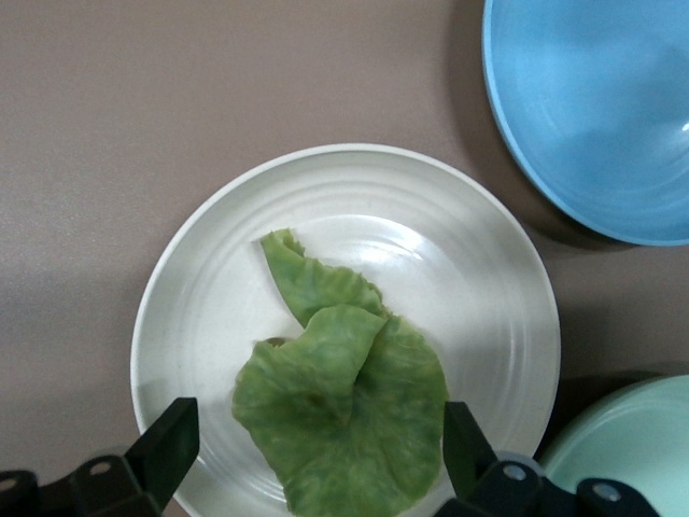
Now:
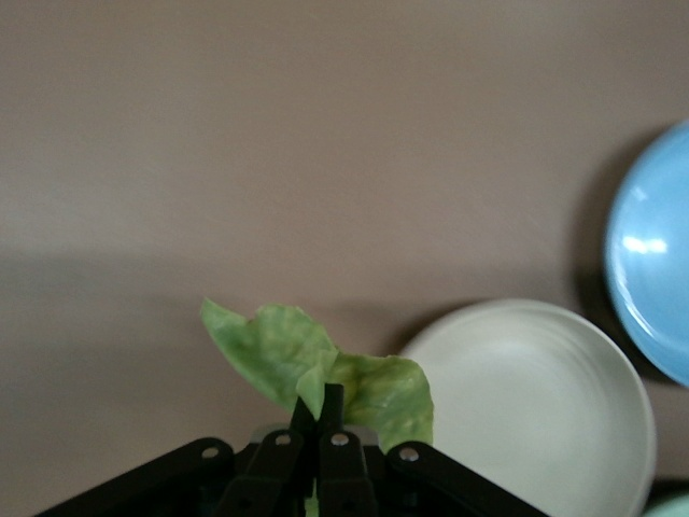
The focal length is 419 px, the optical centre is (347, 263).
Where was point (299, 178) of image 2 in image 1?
[6, 1]
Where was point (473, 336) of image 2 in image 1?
[316, 215]
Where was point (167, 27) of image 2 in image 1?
out of view
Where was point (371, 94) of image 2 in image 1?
out of view
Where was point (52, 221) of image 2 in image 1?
out of view
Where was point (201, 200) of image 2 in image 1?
out of view
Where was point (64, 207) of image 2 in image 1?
out of view
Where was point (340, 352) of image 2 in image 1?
moved
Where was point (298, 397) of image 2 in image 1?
on the gripper
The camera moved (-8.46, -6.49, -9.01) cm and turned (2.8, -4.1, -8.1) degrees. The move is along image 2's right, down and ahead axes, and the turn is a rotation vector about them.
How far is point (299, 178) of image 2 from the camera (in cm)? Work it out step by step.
In image 1: (6, 1)
Lens distortion: small
Corrected for the turn = (6, 1) rotated by (-2.8, 4.1, 8.1) degrees = (97, 1)
Shift in x = 97 − 299 = -202 px
Pixels from centre = 97 − 347 = -250 px
Depth = (focal length × move right − pixels from centre × move ahead) / shift = (419 × (-8.46) − (-250) × (-9.01)) / (-202) = (-3544.74 − 2252.5) / (-202) = -5797.24 / (-202) = 28.7 cm
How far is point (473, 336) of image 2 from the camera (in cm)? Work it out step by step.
In image 1: (316, 215)
Lens distortion: small
Corrected for the turn = (316, 215) rotated by (-2.8, 4.1, 8.1) degrees = (352, 234)
Shift in x = 352 − 473 = -121 px
Pixels from centre = 352 − 347 = 5 px
Depth = (focal length × move right − pixels from centre × move ahead) / shift = (419 × (-8.46) − 5 × (-9.01)) / (-121) = (-3544.74 − (-45.05)) / (-121) = -3499.69 / (-121) = 28.9 cm
